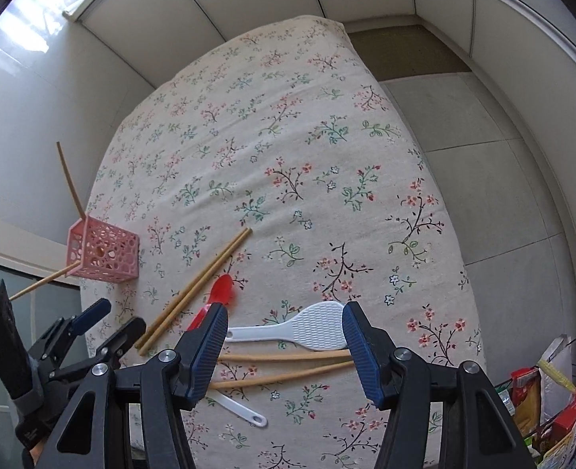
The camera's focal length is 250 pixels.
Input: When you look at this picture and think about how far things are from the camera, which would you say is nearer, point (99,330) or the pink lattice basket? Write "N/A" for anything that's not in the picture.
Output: pink lattice basket
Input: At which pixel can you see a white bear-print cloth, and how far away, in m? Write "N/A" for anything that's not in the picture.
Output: N/A
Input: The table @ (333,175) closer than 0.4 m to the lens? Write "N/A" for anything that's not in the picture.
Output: Yes.
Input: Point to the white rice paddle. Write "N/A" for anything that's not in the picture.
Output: (306,328)
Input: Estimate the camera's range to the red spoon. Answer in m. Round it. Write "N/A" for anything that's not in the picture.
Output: 0.25
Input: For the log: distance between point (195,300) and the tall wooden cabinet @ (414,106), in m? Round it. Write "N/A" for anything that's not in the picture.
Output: N/A
